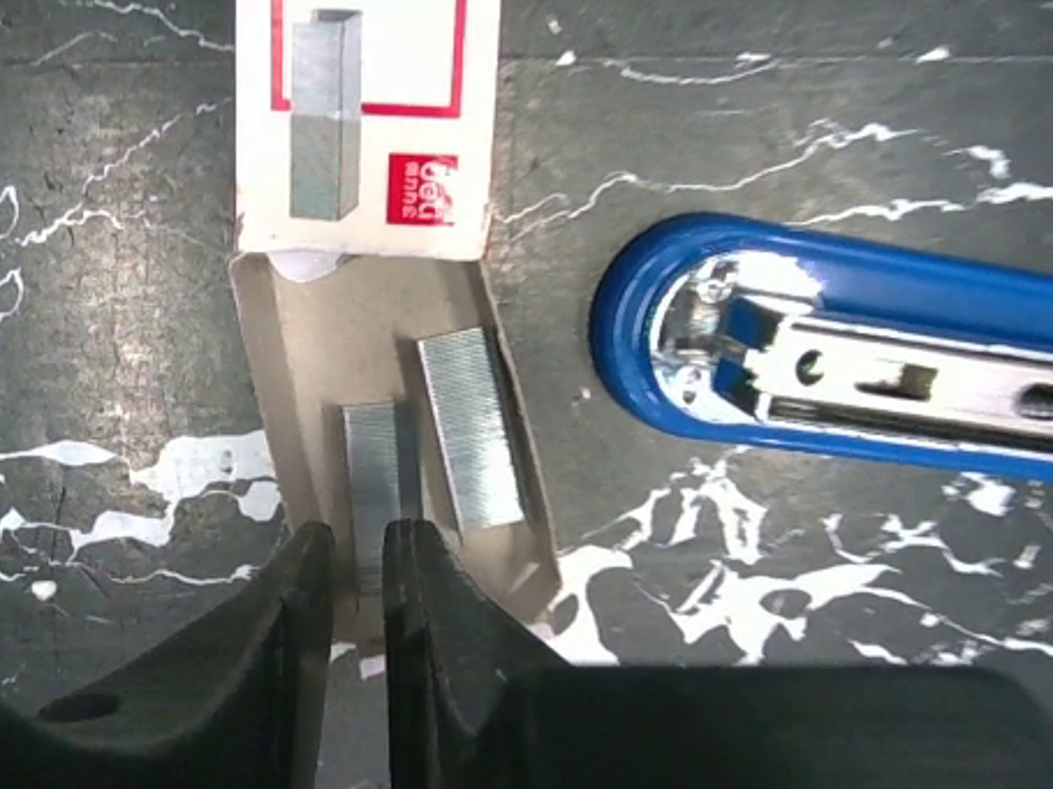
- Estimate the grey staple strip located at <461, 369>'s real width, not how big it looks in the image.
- 0.011 m
